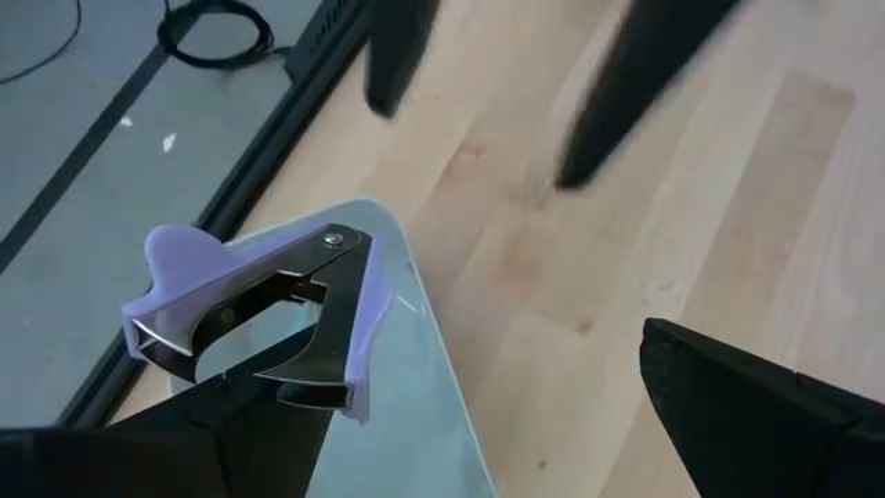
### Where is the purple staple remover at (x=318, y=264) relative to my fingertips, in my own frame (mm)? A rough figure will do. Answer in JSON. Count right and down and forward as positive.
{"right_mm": -40, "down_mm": -16, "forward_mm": 3}

